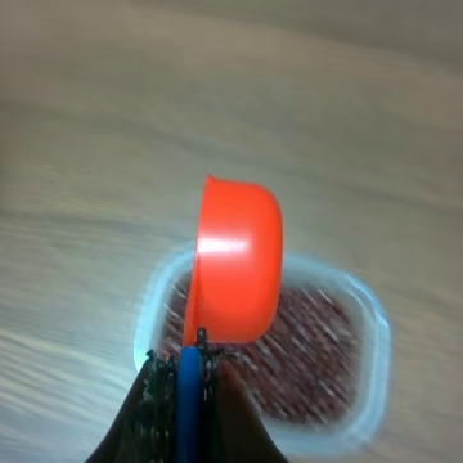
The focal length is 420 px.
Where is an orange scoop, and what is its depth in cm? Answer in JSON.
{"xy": [237, 264], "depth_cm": 13.0}
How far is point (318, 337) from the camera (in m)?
0.302
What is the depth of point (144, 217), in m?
0.374
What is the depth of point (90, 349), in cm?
33.7
